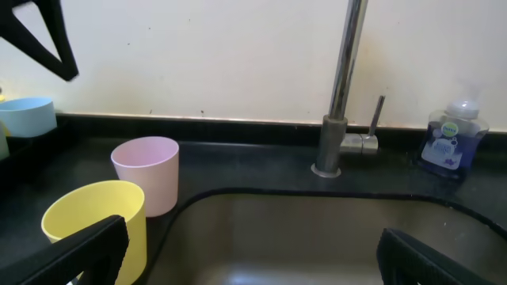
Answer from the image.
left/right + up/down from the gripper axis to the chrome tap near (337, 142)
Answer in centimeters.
right by 12.2 centimeters / down by 10.9 centimeters
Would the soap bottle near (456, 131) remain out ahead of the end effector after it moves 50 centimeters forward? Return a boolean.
false
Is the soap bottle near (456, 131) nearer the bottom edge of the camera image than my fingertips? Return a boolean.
false
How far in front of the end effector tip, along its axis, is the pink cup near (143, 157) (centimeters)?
roughly 21.1 centimeters
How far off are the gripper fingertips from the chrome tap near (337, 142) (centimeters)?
roughly 32.0 centimeters
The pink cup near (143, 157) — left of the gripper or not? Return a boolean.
true
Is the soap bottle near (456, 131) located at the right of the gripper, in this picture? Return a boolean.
true
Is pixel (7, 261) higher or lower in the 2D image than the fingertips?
lower
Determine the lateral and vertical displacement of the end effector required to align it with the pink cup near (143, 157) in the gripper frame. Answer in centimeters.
left by 14.4 centimeters / down by 9.9 centimeters
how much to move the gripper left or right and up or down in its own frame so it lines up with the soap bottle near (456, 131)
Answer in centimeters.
right by 31.7 centimeters / down by 10.1 centimeters
